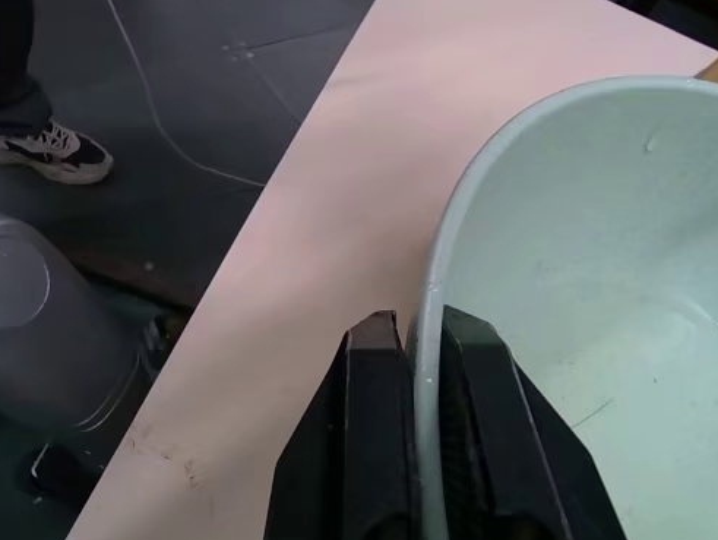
Next: the point at [639, 186] or the point at [117, 381], which is closer to the camera?
Answer:
point at [639, 186]
So how far away from us is the point at [702, 486] in this picture, in centimetres? Just the number.
Answer:
13
Compute the depth of the point at [651, 330] in camera coordinates. Answer in centimetres. Just the number.
Answer:
14
Which is the far one, the point at [29, 160] or the point at [234, 378]?
Answer:
point at [29, 160]
Say the depth of the point at [19, 346]. Answer in centimetres. Just the number.
Answer:
37
Please estimate how far the point at [19, 346] lies from the point at [29, 160]. Answer in centimetres. Just the number.
Answer:
75
